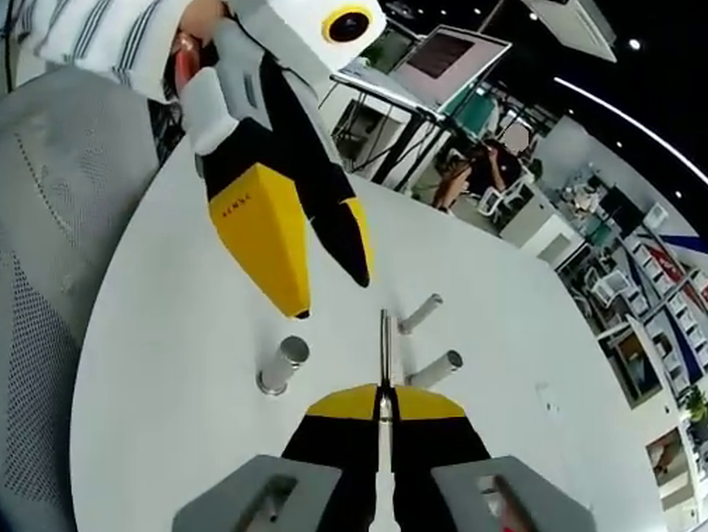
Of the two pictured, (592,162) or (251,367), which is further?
(592,162)

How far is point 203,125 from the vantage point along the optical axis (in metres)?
0.09

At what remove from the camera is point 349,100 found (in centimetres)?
168.4

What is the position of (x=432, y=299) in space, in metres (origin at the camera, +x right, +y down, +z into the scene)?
(0.083, 0.036, 0.305)

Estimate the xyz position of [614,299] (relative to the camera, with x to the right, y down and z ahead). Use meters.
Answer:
(3.913, 0.561, 3.177)

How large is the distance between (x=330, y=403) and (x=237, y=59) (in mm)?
138

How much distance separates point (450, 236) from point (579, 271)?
14.222 ft

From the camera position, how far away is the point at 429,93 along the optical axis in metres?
0.57

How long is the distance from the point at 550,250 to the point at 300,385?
12.289ft

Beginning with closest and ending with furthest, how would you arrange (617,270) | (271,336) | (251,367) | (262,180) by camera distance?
(262,180)
(251,367)
(271,336)
(617,270)

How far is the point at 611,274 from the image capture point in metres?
3.00

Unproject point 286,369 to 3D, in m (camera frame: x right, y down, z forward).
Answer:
(-0.044, 0.068, 0.182)

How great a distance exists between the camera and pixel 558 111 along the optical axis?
4.31m

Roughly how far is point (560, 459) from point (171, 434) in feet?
1.60

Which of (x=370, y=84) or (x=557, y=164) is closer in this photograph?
(x=370, y=84)

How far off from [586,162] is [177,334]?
613.1cm

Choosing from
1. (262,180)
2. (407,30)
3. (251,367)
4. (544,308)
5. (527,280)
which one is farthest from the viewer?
(407,30)

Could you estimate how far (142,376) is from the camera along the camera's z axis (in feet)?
0.54

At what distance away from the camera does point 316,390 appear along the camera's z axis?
236mm

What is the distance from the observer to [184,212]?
29.0cm

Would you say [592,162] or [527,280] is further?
[592,162]

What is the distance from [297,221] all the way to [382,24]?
12.1 cm

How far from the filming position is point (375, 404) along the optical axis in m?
0.09
